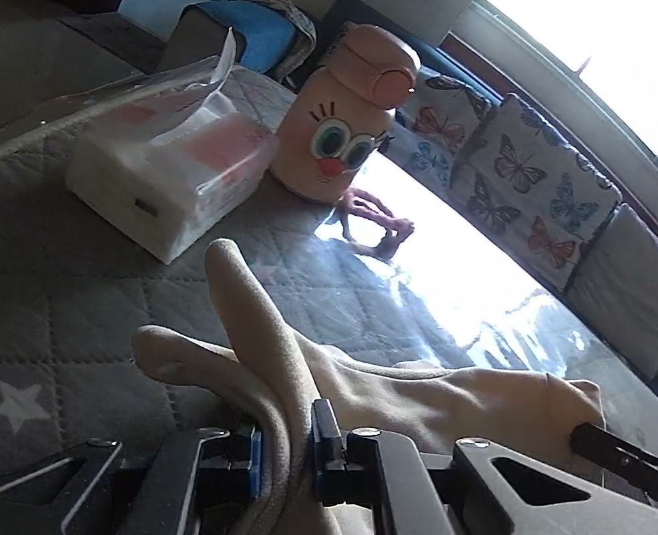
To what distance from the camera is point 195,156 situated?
0.263m

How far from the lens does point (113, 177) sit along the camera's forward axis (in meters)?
0.253

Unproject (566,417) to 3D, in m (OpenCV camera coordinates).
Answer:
(0.131, 0.079, 0.240)

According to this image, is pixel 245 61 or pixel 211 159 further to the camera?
pixel 245 61

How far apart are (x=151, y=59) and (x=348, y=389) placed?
222.8cm

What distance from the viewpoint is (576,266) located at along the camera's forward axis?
5.912 feet

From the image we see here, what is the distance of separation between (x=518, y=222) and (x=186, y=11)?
1.305 meters

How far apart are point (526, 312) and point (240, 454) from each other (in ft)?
1.619

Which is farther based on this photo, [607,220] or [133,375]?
[607,220]

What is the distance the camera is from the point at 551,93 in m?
2.276

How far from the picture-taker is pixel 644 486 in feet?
0.598

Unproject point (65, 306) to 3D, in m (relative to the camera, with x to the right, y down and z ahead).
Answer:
(-0.128, 0.018, 0.218)

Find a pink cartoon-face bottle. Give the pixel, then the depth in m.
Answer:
(338, 135), 0.377 m

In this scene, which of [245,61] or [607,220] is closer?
[245,61]

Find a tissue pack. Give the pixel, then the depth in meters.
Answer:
[177,169], 0.248 meters

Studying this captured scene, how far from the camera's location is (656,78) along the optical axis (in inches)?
86.65

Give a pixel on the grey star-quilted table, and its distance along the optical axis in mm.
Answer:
[31,316], 202 mm

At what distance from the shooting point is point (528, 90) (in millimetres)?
2288

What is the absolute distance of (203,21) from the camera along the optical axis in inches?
45.91

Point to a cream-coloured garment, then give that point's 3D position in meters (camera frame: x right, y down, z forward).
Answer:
[391,396], at (0.030, 0.061, 0.230)

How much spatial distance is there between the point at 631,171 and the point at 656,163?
221 mm
